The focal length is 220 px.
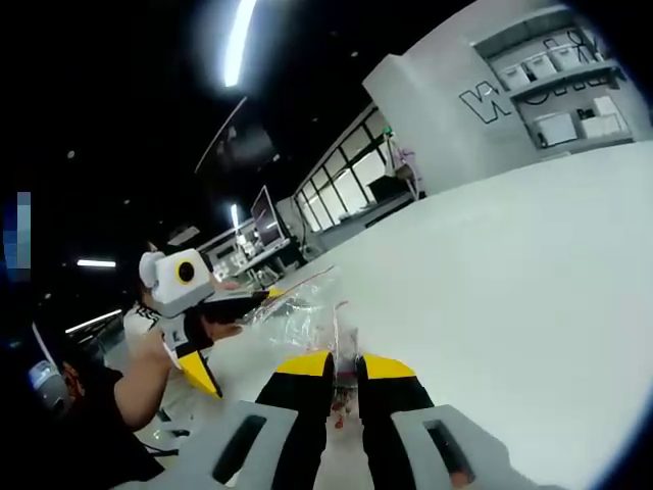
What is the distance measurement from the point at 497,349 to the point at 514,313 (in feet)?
0.125

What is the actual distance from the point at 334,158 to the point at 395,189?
2027 millimetres

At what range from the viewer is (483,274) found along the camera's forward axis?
7.76 inches

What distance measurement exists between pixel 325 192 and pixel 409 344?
215.37 inches

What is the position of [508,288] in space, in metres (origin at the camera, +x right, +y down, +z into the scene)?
(0.156, 0.032, 0.150)

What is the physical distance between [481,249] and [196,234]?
20.475 feet

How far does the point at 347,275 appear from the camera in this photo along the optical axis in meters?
0.471

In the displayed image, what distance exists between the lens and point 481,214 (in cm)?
37.8

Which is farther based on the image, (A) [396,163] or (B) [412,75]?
(A) [396,163]

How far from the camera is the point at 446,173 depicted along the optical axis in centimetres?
224.9

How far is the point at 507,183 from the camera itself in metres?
0.508

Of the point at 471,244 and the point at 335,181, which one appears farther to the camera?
the point at 335,181

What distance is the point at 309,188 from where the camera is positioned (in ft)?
18.801

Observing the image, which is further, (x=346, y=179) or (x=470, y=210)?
(x=346, y=179)

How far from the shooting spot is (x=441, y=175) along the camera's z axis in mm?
2317

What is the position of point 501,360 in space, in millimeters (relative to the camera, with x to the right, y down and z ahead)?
(104, 68, 95)

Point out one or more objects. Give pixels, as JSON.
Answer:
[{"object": "resealable bag", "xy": [304, 315]}]

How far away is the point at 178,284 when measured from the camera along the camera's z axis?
0.623ft
